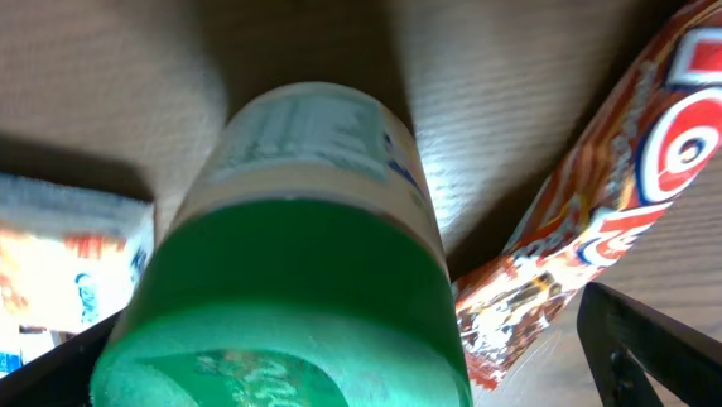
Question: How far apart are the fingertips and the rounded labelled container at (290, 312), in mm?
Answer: About 41 mm

